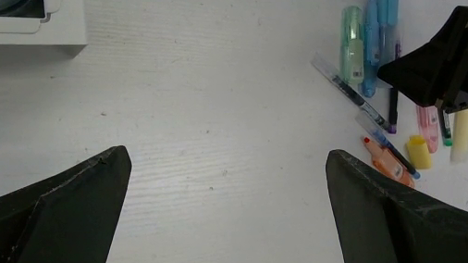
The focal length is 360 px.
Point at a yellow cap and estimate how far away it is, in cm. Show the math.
Pixel: (417, 149)
Edge pixels: (413, 135), (423, 169)
Size in pixels = √((423 − 413)² + (169 − 135)²) = 35 px
Actual size ≈ 4.6 cm
Depth = focal length × actual size / size in pixels = 360 × 4.6 / 35 = 47.3 cm
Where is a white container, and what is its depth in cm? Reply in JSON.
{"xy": [54, 20], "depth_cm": 16.2}
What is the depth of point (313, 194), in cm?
41.1
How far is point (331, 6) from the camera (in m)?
0.398
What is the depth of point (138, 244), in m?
0.323
